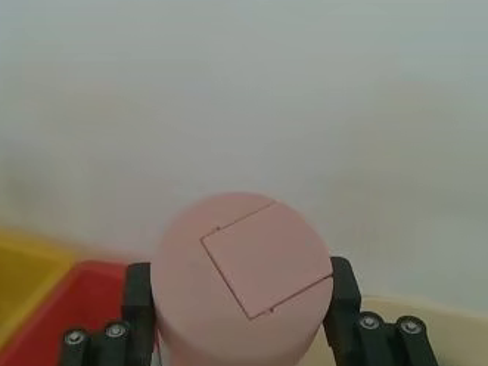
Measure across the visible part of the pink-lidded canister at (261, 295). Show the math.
Real size: about 4.7 cm
Edges: (155, 305), (331, 289)
Size in the image = sqrt((331 - 155)^2 + (305 - 289)^2) = 177 px
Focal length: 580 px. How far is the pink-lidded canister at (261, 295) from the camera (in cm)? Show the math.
Distance from the camera = focal length * real size / size in the image = 580 * 4.7 / 177 = 15.4 cm
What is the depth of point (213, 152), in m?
0.381
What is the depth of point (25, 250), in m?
0.467
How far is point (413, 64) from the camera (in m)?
0.300
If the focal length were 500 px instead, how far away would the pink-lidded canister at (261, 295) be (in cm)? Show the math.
Distance from the camera = focal length * real size / size in the image = 500 * 4.7 / 177 = 13.3 cm
